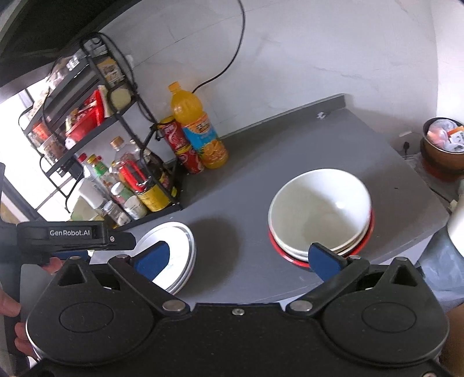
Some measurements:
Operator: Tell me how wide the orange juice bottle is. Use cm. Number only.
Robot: 8.0
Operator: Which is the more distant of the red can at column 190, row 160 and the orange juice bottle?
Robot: red can
